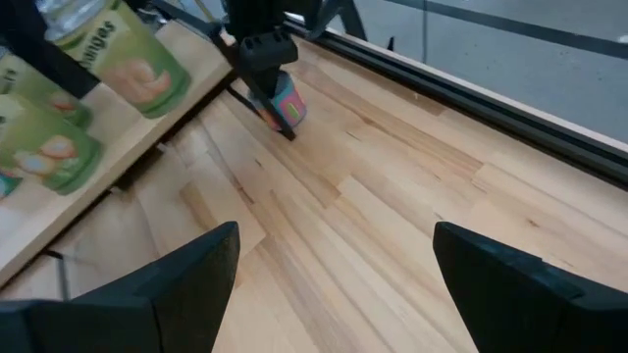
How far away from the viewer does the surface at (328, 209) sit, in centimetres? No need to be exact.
36 centimetres
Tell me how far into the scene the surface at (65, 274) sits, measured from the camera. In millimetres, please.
497 millimetres
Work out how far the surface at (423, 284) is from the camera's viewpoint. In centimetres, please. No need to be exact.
28 centimetres
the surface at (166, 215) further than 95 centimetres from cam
Nope
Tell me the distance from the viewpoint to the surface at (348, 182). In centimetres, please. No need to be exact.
37 centimetres
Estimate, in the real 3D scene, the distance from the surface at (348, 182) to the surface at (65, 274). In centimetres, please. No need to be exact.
47 centimetres
